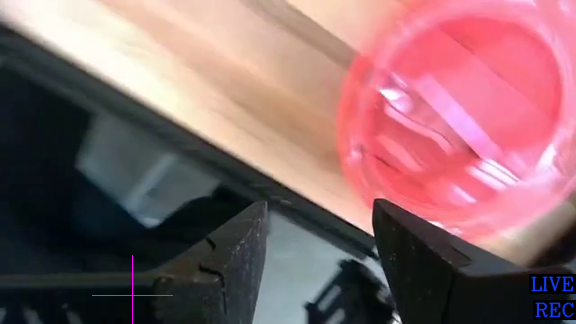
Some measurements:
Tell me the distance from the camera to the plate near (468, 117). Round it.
0.18 metres

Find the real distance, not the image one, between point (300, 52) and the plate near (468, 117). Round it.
0.11 metres

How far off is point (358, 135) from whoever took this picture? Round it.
0.19 metres

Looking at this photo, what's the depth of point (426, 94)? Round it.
0.18 metres

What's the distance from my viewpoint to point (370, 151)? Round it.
0.19 metres

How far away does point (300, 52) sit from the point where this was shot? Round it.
0.17 metres

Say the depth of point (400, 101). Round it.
0.18 metres

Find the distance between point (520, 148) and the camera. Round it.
0.18 metres

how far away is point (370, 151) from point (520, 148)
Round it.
0.09 metres

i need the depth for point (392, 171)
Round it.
0.19 metres

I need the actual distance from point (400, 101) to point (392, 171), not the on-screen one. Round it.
0.05 metres

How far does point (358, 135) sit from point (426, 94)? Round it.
0.05 metres

